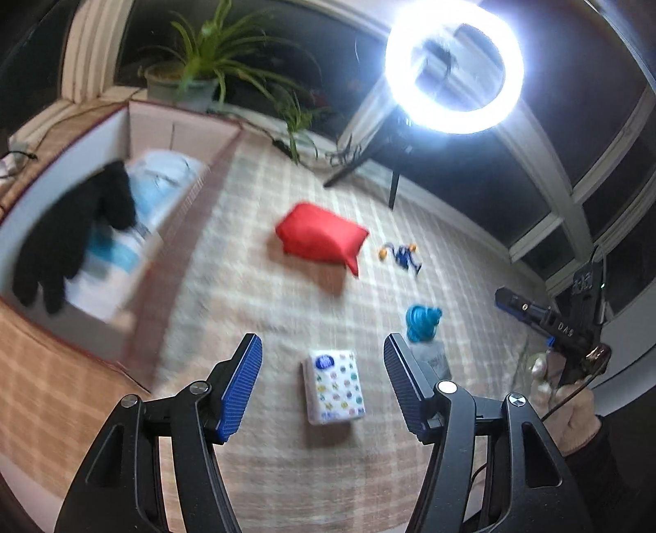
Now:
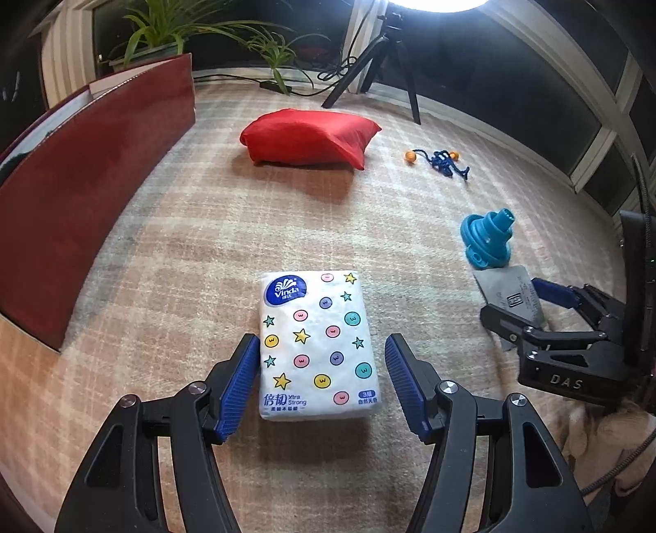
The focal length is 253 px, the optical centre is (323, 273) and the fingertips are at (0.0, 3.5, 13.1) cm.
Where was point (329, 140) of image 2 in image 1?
[336, 245]
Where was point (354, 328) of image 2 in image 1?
[355, 381]
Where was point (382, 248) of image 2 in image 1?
[361, 329]
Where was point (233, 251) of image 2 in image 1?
[281, 327]
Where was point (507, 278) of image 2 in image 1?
[430, 350]
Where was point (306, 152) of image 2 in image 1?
[320, 252]
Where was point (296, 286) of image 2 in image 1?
[329, 360]
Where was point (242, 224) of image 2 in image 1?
[283, 307]
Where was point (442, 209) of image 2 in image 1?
[396, 299]
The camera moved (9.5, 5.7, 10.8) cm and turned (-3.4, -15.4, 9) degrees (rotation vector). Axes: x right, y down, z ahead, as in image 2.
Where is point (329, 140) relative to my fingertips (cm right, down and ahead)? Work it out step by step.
In image 1: (336, 245)
Lens distortion: too large to triangulate
Depth by eye ≈ 17.9 cm
Right of the camera ≈ 0.4 cm
Down from the camera ≈ -10.4 cm
Offset = (right, down, depth) - fingertips = (0.4, -10.4, 17.9) - (0.0, 3.5, 13.1) = (0.4, -13.9, 4.8) cm
Would the fingertips close on that exact spot? no
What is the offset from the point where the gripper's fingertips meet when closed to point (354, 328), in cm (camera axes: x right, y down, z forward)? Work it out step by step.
In image 1: (355, 381)
Lens distortion: too large to triangulate
Depth by eye ≈ 11.4 cm
Right of the camera = (x - centre x) · depth / focal length = (354 - 323) · 11.4 / 253 = 1.4 cm
Down from the camera = (y - centre y) · depth / focal length = (328 - 273) · 11.4 / 253 = 2.5 cm
Offset = (right, down, depth) - fingertips = (1.4, 2.5, 11.4) - (0.0, 3.5, 13.1) = (1.4, -1.0, -1.7) cm
Would the fingertips close on that exact spot? maybe
